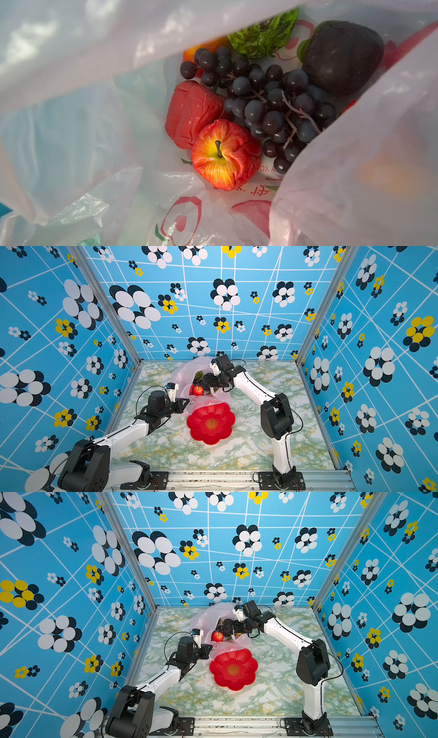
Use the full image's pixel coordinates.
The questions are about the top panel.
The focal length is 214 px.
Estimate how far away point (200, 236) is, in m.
0.209
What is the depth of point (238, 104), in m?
0.213
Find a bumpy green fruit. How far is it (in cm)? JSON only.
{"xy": [264, 36], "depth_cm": 22.0}
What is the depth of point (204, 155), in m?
0.206
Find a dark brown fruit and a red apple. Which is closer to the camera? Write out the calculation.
Dark brown fruit: pixel (342, 55), depth ≈ 17.2 cm
Red apple: pixel (225, 155), depth ≈ 19.8 cm
Compare the depths: 17.2 < 19.8
Closer to the camera: dark brown fruit
